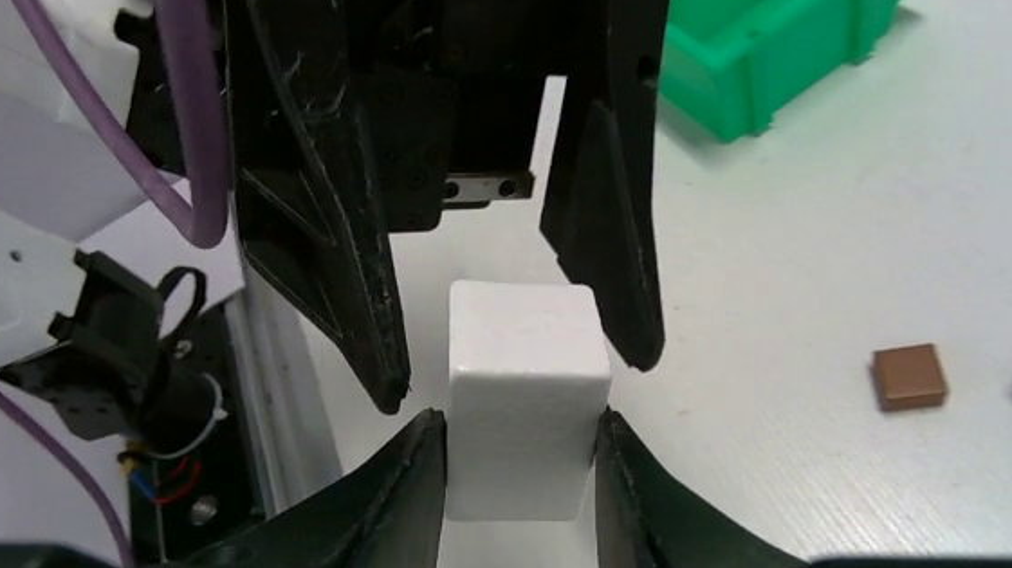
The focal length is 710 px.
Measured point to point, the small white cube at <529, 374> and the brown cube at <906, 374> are 0.29 m apart.
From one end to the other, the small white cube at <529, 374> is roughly 0.05 m.
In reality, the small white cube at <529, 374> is 0.03 m wide.
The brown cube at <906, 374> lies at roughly 0.36 m from the camera.
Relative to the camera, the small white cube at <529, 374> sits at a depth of 0.13 m.
